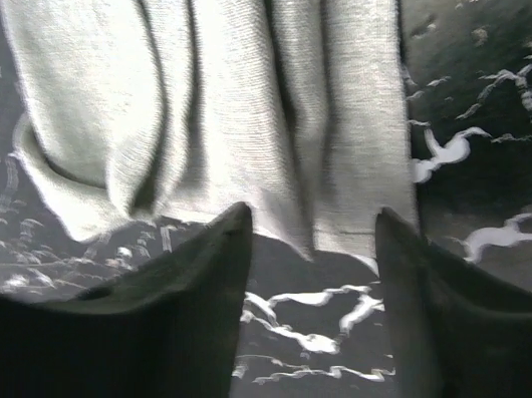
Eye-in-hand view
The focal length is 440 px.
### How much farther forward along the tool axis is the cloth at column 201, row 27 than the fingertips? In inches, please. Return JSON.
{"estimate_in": 2}

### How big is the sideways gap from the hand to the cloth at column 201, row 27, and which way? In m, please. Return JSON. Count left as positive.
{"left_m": 0.04}

